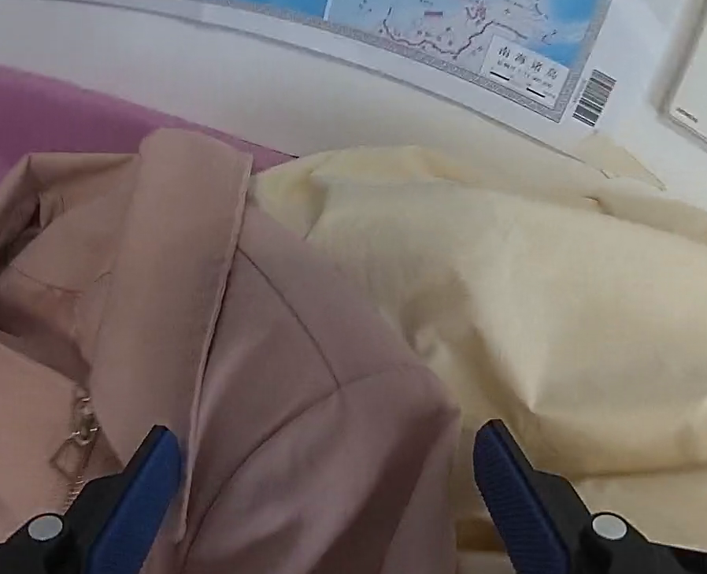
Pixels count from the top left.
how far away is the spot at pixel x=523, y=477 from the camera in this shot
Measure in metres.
~0.088m

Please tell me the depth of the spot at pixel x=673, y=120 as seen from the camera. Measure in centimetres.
~22.5cm

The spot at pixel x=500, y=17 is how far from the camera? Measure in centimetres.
~23.5cm

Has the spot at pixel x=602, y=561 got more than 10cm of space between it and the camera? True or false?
false

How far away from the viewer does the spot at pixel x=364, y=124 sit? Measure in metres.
~0.306m

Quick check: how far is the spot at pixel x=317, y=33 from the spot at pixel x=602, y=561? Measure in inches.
~12.1in

